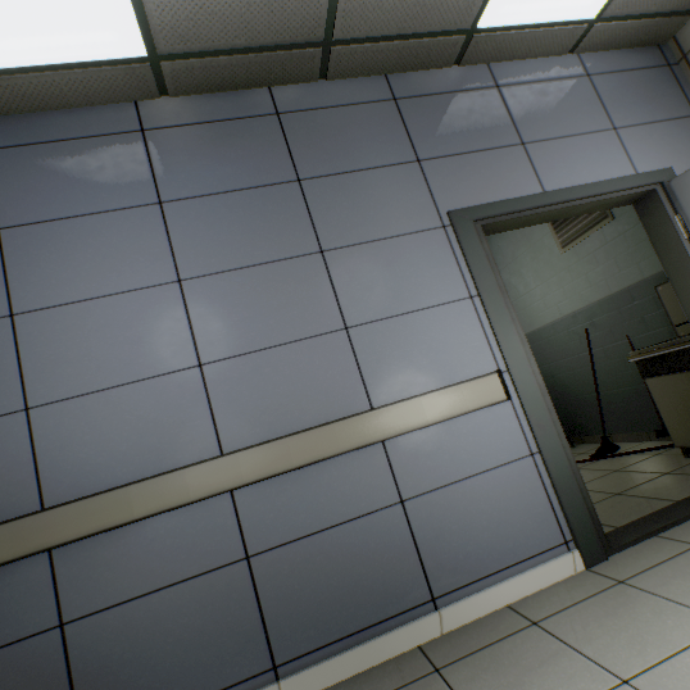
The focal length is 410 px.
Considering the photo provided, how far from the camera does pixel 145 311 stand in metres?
2.16

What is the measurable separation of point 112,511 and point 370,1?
9.76 ft

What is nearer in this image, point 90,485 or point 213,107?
point 90,485

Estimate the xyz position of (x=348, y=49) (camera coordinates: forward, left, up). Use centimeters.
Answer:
(257, -2, 183)

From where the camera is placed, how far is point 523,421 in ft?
7.82

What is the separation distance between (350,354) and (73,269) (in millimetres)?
1534

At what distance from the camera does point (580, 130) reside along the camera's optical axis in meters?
3.04

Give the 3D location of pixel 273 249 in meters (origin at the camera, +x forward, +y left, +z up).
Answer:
(2.38, 0.41, 0.55)

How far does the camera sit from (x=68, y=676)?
1720mm

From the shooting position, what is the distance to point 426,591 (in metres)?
2.06

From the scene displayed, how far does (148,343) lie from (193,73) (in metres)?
1.60

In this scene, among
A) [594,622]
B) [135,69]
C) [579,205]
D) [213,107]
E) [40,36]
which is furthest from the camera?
[579,205]

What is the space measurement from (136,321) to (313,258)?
3.35 ft

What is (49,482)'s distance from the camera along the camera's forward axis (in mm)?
1888

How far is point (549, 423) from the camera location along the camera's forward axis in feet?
7.78

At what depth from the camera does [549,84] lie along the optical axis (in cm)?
310

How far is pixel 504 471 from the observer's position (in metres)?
2.29

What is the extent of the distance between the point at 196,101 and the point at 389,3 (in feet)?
4.13

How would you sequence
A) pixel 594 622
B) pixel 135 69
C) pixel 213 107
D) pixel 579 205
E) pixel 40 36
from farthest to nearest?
pixel 579 205 > pixel 213 107 > pixel 135 69 > pixel 40 36 > pixel 594 622

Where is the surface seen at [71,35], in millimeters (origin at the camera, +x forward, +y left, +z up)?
(2019, 1343, 1517)

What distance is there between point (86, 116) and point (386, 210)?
72.3 inches

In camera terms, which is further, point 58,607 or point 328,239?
point 328,239
